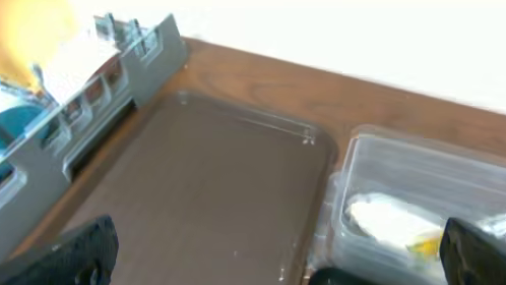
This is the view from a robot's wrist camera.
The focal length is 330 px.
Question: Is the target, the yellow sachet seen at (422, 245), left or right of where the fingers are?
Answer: right

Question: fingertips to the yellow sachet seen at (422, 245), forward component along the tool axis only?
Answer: around 20.0 cm

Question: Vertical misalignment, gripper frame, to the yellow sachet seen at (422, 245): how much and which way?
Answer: 19.7 cm down

